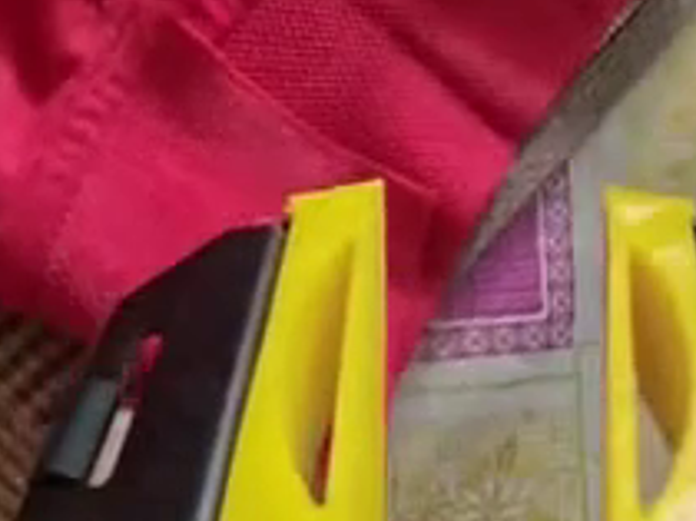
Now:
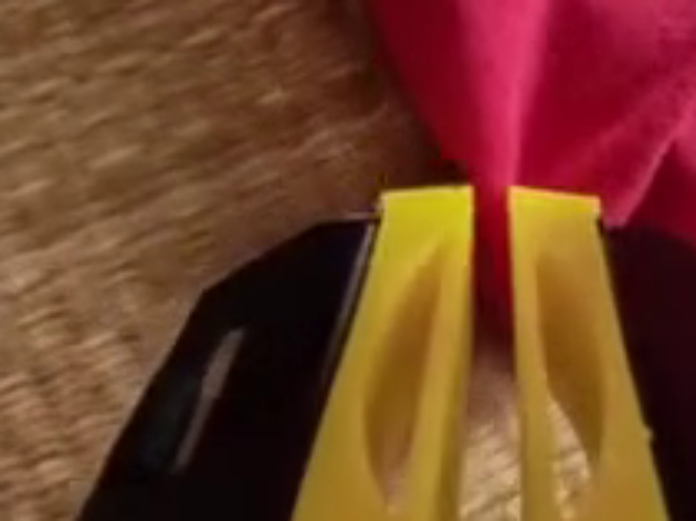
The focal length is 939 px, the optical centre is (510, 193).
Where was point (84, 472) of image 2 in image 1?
out of view
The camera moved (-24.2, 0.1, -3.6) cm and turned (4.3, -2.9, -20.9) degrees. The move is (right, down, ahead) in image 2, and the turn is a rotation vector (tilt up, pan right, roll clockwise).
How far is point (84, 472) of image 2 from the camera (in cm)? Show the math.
Same point in image 1: out of view, so can't triangulate
Depth ≈ 14.2 cm
